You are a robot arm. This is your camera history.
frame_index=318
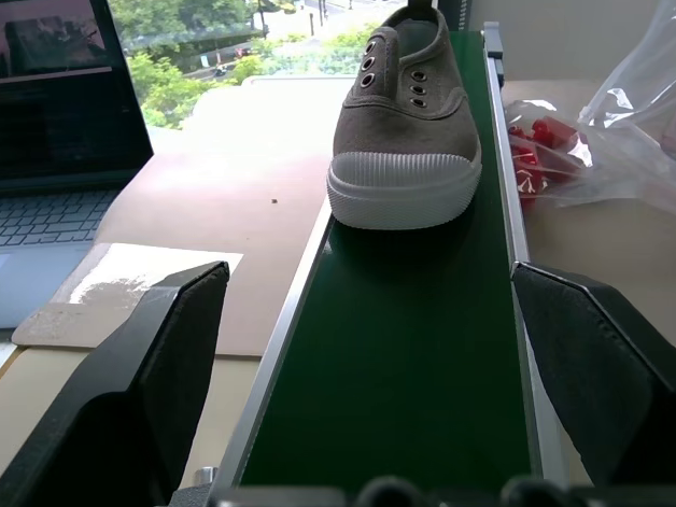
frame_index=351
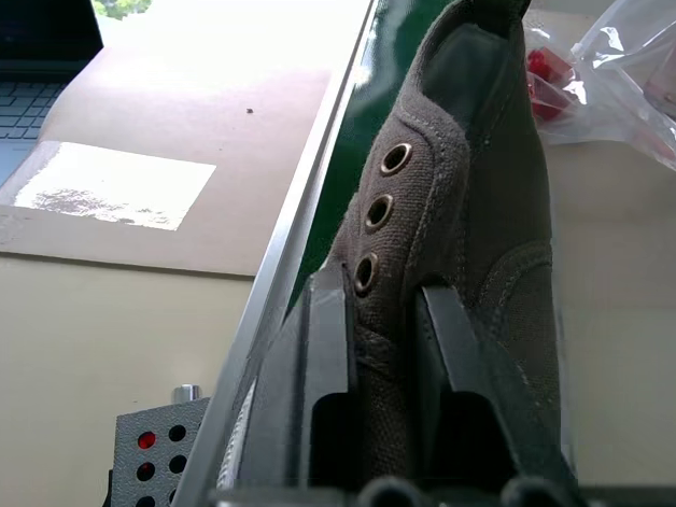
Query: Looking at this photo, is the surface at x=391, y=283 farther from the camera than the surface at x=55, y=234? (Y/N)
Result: N
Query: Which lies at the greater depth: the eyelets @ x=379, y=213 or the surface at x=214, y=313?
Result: the surface at x=214, y=313
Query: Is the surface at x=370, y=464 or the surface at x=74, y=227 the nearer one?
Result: the surface at x=370, y=464
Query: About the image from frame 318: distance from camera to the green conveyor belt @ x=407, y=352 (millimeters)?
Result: 131 millimeters
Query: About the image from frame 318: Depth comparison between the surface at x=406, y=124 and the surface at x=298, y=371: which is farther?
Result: the surface at x=406, y=124
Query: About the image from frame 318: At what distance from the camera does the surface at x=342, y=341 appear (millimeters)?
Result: 136 millimeters
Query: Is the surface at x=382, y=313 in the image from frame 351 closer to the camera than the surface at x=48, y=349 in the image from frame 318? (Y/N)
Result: Y
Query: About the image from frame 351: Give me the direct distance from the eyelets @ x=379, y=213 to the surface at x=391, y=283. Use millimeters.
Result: 17 millimeters
